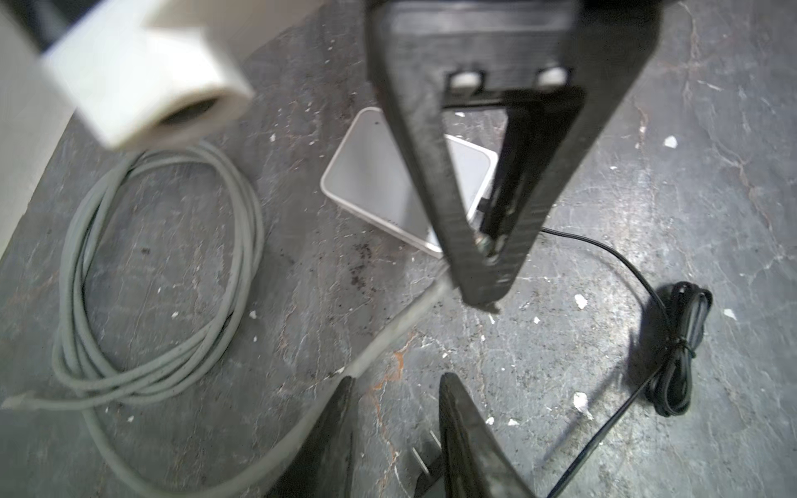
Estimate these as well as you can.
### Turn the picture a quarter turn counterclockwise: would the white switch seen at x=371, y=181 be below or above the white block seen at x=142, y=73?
above

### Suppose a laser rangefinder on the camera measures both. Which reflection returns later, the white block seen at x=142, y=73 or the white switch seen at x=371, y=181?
the white switch

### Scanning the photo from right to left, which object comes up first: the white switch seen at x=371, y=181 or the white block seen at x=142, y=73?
the white switch

